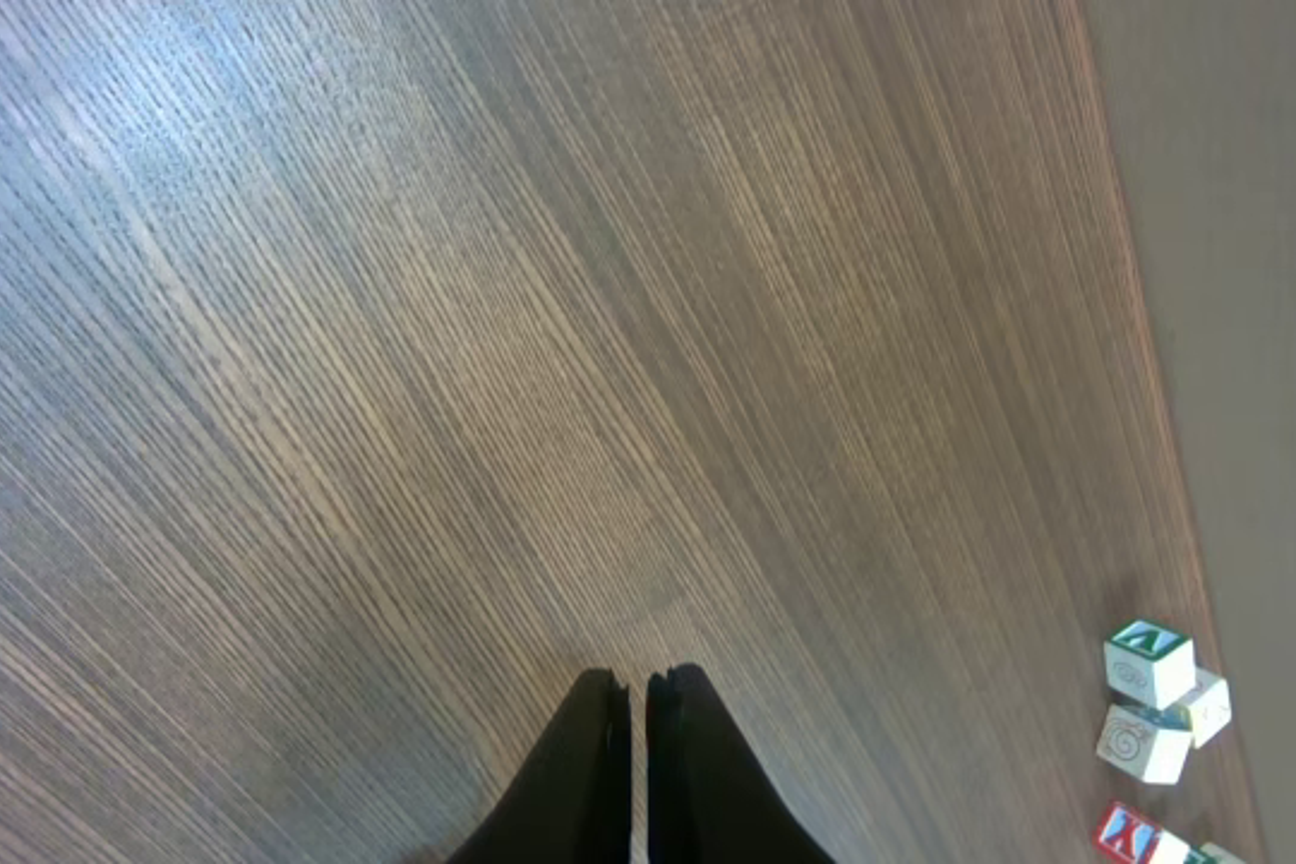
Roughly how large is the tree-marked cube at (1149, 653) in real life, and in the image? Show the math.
Physical span ≈ 4.2 cm
Edge pixels: (1149, 622), (1149, 704)
Apparent span = 704 − 622 = 82 px
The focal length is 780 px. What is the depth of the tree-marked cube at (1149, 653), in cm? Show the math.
Depth = focal length × physical span ÷ apparent span = 780 × 4.2 ÷ 82 = 40.0 cm
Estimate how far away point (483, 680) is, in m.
0.277
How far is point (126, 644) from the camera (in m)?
0.230
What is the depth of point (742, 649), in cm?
32.2
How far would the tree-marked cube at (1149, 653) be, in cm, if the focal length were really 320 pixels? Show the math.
Depth = focal length × physical span ÷ apparent span = 320 × 4.2 ÷ 82 = 16.4 cm
